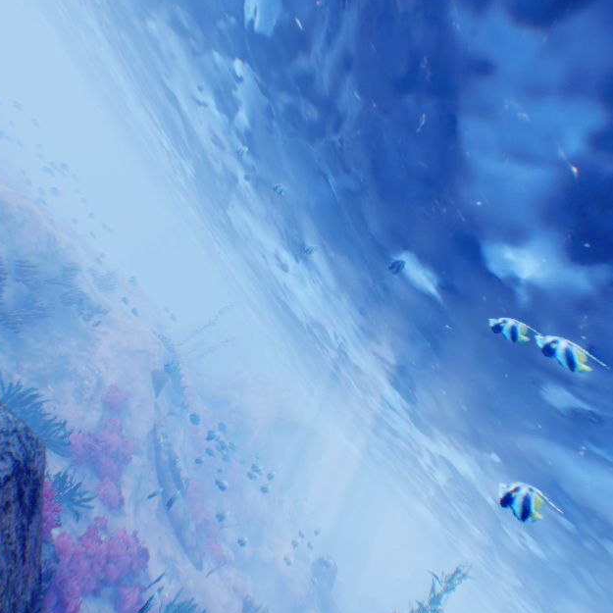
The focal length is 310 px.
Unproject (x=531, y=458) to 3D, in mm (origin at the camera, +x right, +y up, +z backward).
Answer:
(8220, -5568, -11450)

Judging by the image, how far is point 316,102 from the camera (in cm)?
939

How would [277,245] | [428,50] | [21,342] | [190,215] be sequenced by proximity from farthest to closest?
1. [190,215]
2. [277,245]
3. [21,342]
4. [428,50]

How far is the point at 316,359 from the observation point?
103 ft

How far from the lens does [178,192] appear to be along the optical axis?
123ft

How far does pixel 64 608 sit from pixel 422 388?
46.4ft

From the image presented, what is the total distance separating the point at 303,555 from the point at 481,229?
109 ft

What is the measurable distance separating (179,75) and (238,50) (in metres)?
7.49

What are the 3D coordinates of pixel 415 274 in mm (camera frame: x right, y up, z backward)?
(3630, 1073, -10476)

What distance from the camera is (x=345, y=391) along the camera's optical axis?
2950 centimetres

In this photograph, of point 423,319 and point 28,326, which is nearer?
point 423,319

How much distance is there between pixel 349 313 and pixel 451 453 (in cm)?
968

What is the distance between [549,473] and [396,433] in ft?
44.1

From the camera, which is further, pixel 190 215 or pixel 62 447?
pixel 190 215

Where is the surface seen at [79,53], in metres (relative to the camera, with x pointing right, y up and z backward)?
(-25.28, 28.23, -35.23)

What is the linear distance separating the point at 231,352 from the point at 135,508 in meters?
41.2

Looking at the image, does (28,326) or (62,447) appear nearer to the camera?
(62,447)

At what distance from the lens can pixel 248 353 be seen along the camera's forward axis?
195ft

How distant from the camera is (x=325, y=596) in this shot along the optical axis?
70.5ft

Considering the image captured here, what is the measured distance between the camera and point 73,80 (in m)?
56.4

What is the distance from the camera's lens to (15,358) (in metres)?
11.6

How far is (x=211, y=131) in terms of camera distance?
17558 mm

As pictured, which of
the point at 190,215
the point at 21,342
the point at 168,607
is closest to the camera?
the point at 168,607
